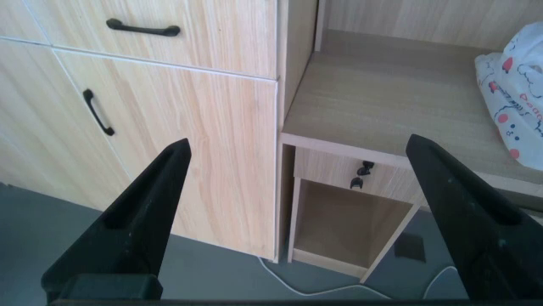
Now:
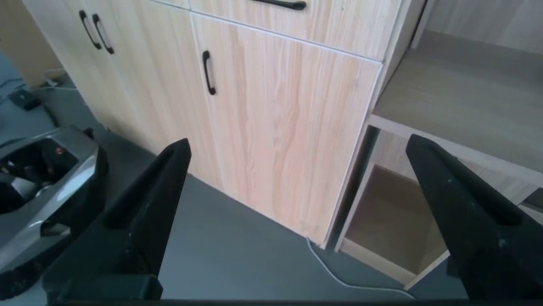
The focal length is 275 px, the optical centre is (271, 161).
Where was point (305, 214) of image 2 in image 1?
[247, 236]
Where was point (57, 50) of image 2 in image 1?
out of view
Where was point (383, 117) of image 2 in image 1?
[295, 134]
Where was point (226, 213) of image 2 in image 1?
[167, 250]
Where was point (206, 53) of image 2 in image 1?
[88, 92]
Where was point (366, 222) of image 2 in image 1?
[312, 226]
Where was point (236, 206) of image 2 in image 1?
[178, 240]
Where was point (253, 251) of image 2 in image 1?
[204, 284]
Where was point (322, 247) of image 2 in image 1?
[275, 261]
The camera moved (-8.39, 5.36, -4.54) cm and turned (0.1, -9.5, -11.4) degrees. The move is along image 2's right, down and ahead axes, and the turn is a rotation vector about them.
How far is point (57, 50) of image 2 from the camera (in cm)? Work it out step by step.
Match in image 1: out of view, so can't triangulate
Depth ≈ 101.5 cm
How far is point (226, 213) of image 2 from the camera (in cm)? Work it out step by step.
Match in image 1: (167, 250)
Lens distortion: small
Without the rotation = (167, 250) rotated by (-0.1, 9.5, 11.4) degrees = (202, 229)
Disparity in x = 202 - 226 = -24 px
Pixels from centre = 202 - 271 = -69 px
Depth = (focal length * move right - pixels from centre * move ahead) / disparity = (275 * (-8.39) - (-69) * (-4.54)) / (-24) = (-2307.25 - 313.26) / (-24) = -2620.51 / (-24) = 109.2 cm
